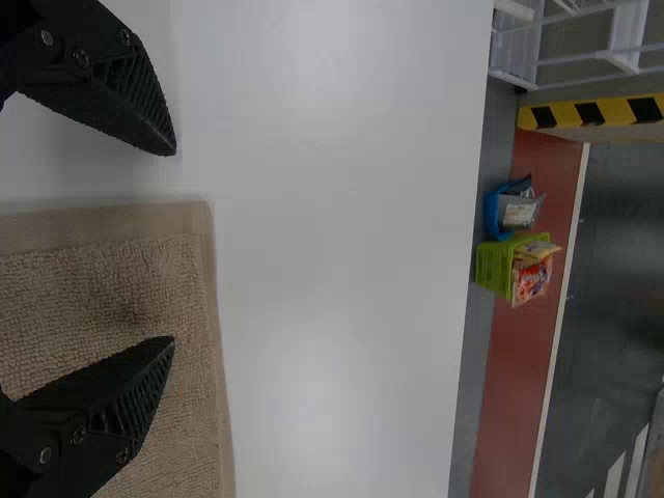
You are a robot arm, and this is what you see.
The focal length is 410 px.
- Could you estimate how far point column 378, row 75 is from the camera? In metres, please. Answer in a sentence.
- From the lens, point column 378, row 75 is about 0.263 m away.
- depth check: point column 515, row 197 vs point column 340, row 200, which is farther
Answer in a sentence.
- Depth comparison of point column 515, row 197 and point column 340, row 200: the farther is point column 515, row 197.
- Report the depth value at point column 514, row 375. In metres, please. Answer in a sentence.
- Point column 514, row 375 has a depth from the camera of 2.348 m.
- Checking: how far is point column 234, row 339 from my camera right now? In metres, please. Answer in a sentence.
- From where the picture was taken, point column 234, row 339 is about 0.229 m away.
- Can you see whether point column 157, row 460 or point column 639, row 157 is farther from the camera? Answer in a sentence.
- Comparing point column 157, row 460 with point column 639, row 157, the object at greater depth is point column 639, row 157.
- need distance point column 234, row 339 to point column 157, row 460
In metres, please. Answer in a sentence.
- A straight line from point column 234, row 339 to point column 157, row 460 would be 0.071 m long.
